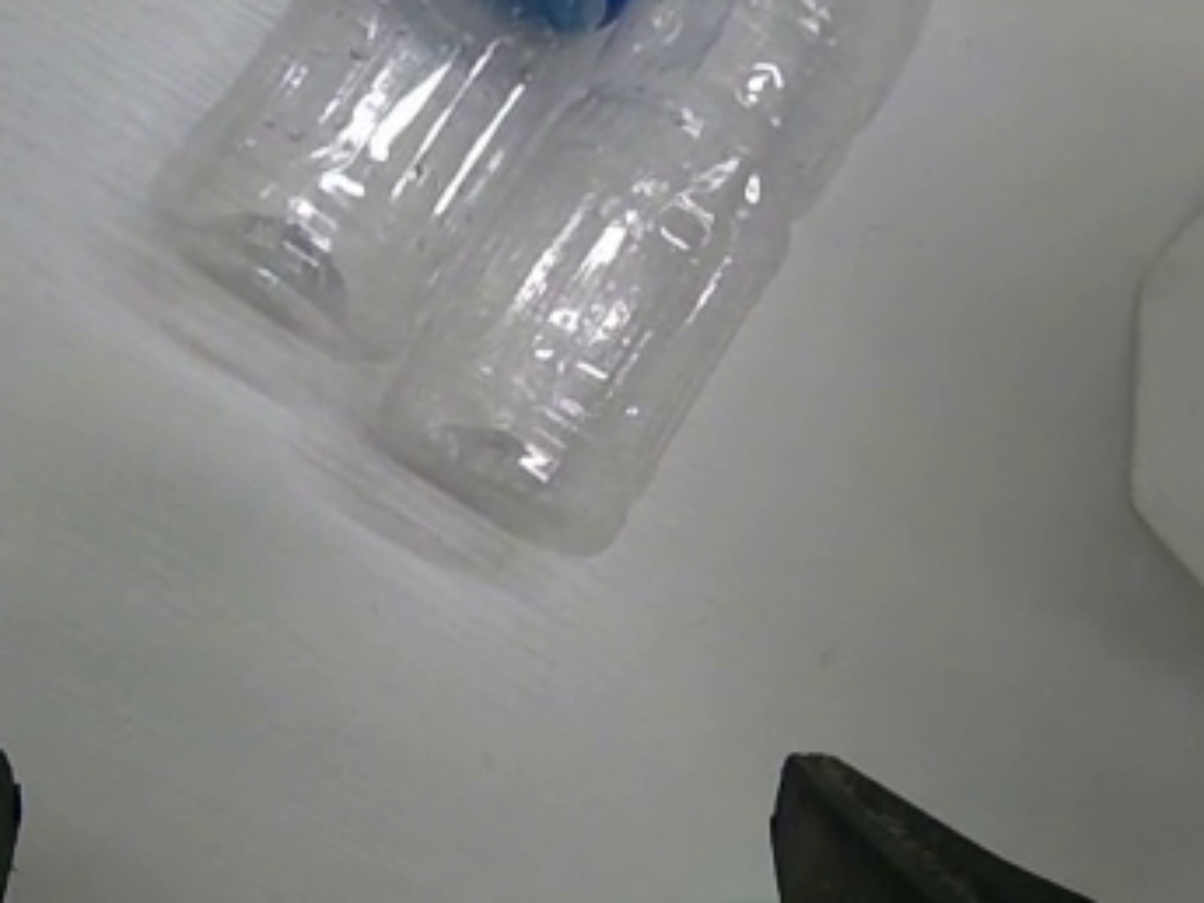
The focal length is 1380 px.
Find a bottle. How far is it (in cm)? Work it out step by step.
Pixel: (551, 376)
Edges: (592, 77), (804, 208)
Span in the image = sqrt((804 - 592)^2 + (208 - 77)^2) = 249 px
Physical span ≈ 5.7 cm
Distance from the camera = focal length * physical span / span in the image = 1380 * 5.7 / 249 = 31.6 cm
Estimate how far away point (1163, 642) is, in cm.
40.0
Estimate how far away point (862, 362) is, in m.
0.37
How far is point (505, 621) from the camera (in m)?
0.36
